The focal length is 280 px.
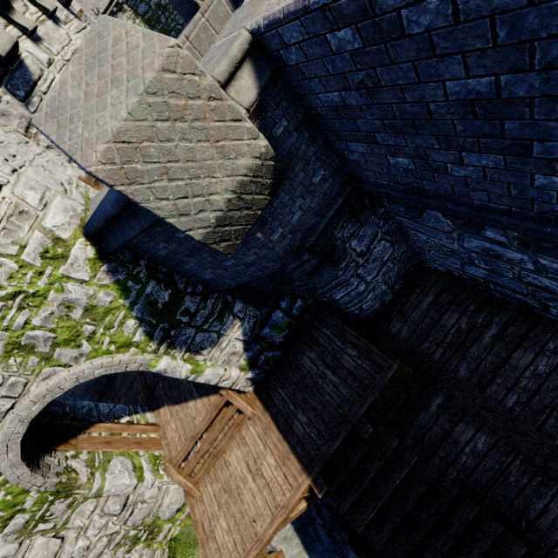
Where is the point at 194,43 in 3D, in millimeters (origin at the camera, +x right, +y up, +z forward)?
(-1926, 5399, 6387)

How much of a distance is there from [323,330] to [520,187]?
480 centimetres

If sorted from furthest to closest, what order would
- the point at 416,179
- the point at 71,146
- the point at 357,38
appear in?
the point at 416,179, the point at 71,146, the point at 357,38

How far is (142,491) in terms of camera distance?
22.2ft

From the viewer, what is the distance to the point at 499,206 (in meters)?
2.94

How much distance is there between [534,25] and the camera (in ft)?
4.94

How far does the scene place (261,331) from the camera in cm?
684

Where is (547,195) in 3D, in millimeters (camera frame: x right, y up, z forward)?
(2337, 726, 2432)

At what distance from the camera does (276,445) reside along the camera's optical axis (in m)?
6.20

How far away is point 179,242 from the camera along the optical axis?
4.41 meters

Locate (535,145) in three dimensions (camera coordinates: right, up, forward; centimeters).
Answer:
(193, 100, 209)

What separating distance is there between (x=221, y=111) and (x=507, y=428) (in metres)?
7.38

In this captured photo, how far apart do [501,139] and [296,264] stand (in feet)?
9.79

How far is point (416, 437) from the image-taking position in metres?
6.39

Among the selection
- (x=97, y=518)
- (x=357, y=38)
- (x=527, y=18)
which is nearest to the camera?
(x=527, y=18)

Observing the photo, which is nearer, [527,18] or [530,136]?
[527,18]

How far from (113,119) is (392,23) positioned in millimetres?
2293

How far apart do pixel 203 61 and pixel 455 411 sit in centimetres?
793

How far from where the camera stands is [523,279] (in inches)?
198

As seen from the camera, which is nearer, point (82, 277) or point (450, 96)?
point (450, 96)

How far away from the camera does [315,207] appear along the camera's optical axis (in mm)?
4523

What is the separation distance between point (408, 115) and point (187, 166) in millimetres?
2180

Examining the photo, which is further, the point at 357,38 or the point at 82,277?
the point at 82,277
